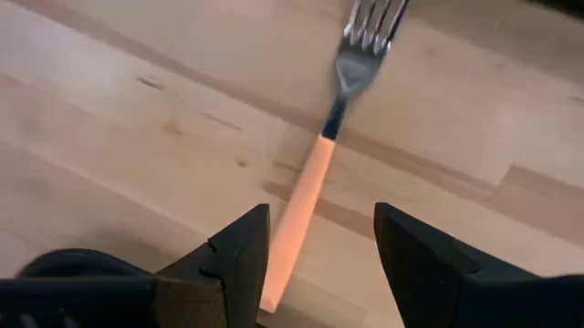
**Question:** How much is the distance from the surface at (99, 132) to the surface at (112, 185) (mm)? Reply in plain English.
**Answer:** Between the surface at (99, 132) and the surface at (112, 185), the distance is 36 mm.

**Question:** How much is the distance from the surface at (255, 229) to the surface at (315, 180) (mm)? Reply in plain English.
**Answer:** Between the surface at (255, 229) and the surface at (315, 180), the distance is 87 mm.

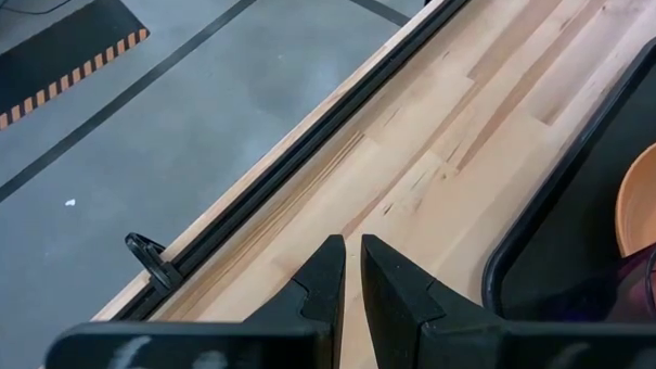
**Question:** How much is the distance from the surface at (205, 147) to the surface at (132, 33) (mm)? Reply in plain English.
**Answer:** Between the surface at (205, 147) and the surface at (132, 33), the distance is 886 mm.

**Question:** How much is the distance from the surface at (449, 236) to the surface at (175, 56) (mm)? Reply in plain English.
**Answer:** Between the surface at (449, 236) and the surface at (175, 56), the distance is 1755 mm.

